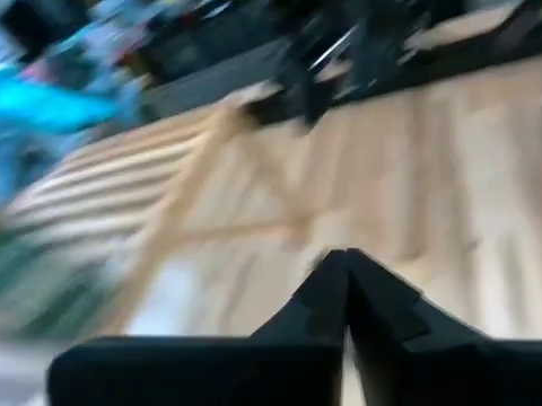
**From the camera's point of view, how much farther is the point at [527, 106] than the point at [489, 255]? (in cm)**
9.0

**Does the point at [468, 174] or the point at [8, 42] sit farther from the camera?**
point at [8, 42]

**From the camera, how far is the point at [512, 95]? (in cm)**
40.8

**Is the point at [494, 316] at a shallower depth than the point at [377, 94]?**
Yes

